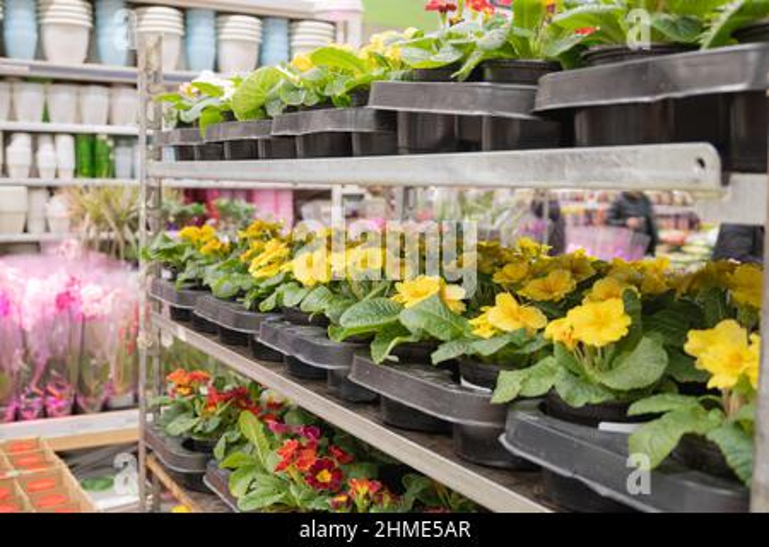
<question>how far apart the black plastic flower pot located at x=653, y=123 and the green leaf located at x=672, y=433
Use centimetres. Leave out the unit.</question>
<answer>22.7</answer>
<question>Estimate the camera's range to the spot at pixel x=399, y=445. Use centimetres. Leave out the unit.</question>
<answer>125.4</answer>
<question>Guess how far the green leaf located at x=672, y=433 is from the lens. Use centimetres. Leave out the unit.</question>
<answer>94.6</answer>
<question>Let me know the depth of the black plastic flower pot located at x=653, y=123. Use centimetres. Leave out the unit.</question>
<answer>99.3</answer>
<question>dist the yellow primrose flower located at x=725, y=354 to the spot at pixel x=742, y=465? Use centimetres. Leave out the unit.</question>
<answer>8.1</answer>
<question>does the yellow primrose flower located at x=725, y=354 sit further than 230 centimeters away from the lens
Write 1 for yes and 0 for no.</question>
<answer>0</answer>
